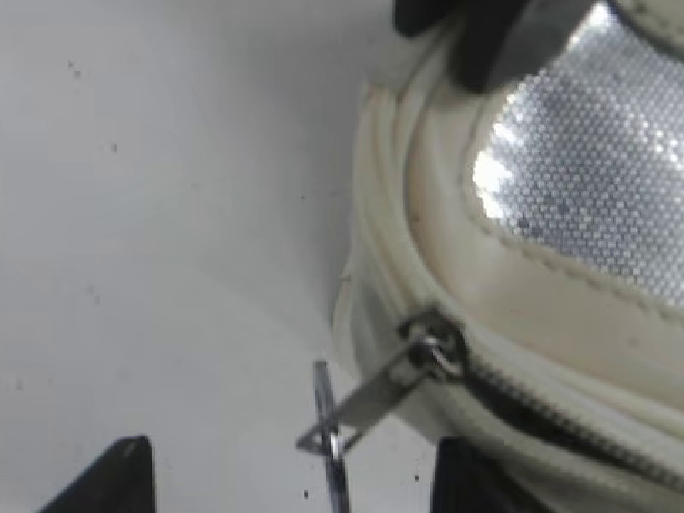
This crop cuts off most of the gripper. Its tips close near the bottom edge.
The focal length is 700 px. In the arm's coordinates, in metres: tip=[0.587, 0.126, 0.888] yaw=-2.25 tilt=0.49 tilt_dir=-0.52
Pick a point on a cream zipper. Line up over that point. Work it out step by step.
Cream zipper: pixel (590, 423)
Going straight down, the gripper lands at: (314, 444)
Error right in the image: about 0.042 m
Error up in the image: about 0.016 m
Image right, in the arm's axes = (cos(yaw), sin(yaw)) = (cos(-2.25), sin(-2.25)) = (-0.628, -0.778)
Image up, in the arm's axes = (-sin(yaw), cos(yaw)) = (0.778, -0.628)
Move = error right * image right + error up * image up = 0.042 * (-0.628, -0.778) + 0.016 * (0.778, -0.628) = (-0.014, -0.043) m
New position = tip + move = (0.587, 0.126) + (-0.014, -0.043) = (0.573, 0.083) m
Length of the move = sqrt((-0.014)^2 + (-0.043)^2) = 0.045 m
Lined up already (within 0.02 m)? 0.045 >= 0.02, so no
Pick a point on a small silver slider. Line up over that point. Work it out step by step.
Small silver slider: pixel (433, 348)
Going straight down, the gripper lands at: (314, 444)
Error right in the image: about 0.022 m
Error up in the image: about 0.027 m
Image right, in the arm's axes = (cos(yaw), sin(yaw)) = (cos(-2.25), sin(-2.25)) = (-0.628, -0.778)
Image up, in the arm's axes = (-sin(yaw), cos(yaw)) = (0.778, -0.628)
Move = error right * image right + error up * image up = 0.022 * (-0.628, -0.778) + 0.027 * (0.778, -0.628) = (0.007, -0.034) m
New position = tip + move = (0.587, 0.126) + (0.007, -0.034) = (0.594, 0.092) m
Length of the move = sqrt(0.007^2 + (-0.034)^2) = 0.035 m
Lined up already (within 0.02 m)? 0.035 >= 0.02, so no
